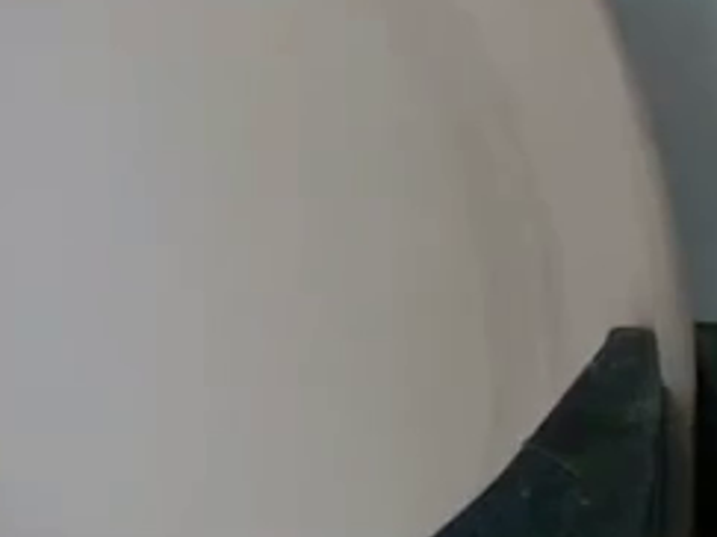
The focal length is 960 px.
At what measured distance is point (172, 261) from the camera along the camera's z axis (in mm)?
161

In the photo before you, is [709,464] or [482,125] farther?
[482,125]

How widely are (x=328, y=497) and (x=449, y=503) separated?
0.84 inches

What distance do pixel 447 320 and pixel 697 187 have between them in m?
0.04

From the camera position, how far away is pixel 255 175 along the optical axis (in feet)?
0.49

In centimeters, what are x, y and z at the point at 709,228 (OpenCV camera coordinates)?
(4.6, -0.5, 12.1)

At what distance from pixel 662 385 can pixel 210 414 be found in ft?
0.30

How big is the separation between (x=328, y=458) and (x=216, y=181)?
0.149 ft

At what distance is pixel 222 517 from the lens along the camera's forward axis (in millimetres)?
164

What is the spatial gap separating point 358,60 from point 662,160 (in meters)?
0.04

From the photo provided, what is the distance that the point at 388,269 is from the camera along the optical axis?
14.0cm

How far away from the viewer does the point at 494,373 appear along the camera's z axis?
133 millimetres

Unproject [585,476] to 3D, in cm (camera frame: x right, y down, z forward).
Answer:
(1.7, 1.5, 7.0)

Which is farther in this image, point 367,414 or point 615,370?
point 367,414

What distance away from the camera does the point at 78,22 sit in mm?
163

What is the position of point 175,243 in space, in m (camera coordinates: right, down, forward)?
(-0.027, -0.004, 0.160)

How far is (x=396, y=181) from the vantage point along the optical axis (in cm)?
13.7

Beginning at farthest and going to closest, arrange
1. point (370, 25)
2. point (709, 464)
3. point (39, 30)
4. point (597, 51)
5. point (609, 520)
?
point (39, 30), point (370, 25), point (597, 51), point (709, 464), point (609, 520)

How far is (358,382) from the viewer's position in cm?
14.6

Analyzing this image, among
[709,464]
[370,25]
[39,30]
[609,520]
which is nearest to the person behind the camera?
[609,520]

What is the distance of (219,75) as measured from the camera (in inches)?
5.92
